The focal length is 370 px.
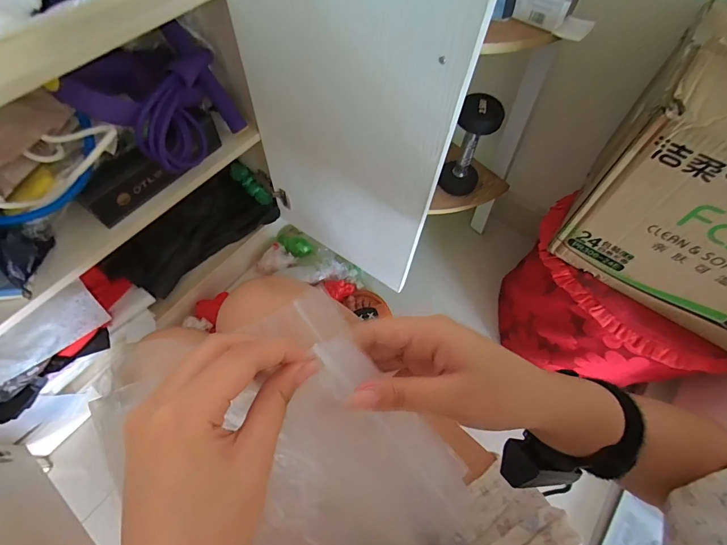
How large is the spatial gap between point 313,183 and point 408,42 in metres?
0.376

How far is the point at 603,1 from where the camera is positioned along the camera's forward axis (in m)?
0.684

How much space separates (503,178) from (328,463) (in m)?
0.805

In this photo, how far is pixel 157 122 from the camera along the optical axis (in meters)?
0.551

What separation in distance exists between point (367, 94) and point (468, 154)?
37.1cm

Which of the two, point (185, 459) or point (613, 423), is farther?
point (613, 423)

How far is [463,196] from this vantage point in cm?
87.5

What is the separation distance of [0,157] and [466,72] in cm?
58.1

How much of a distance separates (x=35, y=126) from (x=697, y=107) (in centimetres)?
79.8

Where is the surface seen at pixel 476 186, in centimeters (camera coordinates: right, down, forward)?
(26.7, -20.2, 88.0)

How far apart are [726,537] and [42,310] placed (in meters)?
0.863

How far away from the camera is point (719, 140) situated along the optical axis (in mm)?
393

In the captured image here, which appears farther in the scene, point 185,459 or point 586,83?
point 586,83

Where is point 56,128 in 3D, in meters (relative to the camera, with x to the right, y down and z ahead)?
(-0.421, -0.197, 0.513)

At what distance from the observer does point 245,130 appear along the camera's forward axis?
2.347 feet

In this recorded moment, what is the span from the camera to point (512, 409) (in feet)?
0.725

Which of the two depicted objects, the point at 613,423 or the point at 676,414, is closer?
the point at 613,423

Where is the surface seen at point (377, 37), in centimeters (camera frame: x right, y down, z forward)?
(1.6, -26.7, 42.3)

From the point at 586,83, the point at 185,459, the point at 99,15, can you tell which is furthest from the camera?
the point at 586,83

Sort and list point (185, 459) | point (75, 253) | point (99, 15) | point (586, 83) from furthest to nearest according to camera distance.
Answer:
point (586, 83)
point (75, 253)
point (99, 15)
point (185, 459)

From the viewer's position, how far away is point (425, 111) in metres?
0.455

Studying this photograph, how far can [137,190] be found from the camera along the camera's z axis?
0.606 metres

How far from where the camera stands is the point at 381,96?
481mm
